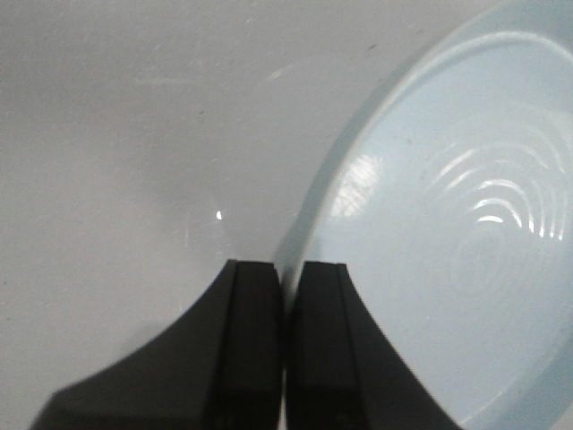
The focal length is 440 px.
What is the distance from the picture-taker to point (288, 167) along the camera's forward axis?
0.226 m

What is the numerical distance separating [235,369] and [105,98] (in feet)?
0.528

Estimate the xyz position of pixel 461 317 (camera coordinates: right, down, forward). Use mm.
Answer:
(66, 46, 167)

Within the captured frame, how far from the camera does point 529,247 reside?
170 millimetres

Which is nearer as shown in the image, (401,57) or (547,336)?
(547,336)

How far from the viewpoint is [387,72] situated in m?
0.227

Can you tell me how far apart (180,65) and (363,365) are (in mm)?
167

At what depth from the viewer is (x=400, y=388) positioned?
0.238ft

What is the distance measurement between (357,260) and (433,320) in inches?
1.75

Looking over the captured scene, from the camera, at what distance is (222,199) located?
0.221 m

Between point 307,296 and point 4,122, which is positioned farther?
point 4,122

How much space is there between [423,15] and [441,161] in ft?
0.378

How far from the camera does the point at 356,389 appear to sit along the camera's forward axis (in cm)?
7.2

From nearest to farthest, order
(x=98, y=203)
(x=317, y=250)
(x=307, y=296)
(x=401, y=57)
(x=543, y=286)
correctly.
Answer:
(x=307, y=296), (x=317, y=250), (x=543, y=286), (x=98, y=203), (x=401, y=57)

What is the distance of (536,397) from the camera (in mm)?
185

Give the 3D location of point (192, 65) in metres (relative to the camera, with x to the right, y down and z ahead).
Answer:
(-0.044, -0.060, 0.205)

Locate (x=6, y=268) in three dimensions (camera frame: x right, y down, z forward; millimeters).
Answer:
(-129, 34, 204)

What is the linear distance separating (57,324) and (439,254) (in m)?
0.180

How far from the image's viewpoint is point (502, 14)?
5.41 inches

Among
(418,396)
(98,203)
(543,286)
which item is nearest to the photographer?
(418,396)

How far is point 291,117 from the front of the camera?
221 mm

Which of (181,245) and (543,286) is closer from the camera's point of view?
(543,286)

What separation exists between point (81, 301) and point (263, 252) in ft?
0.300
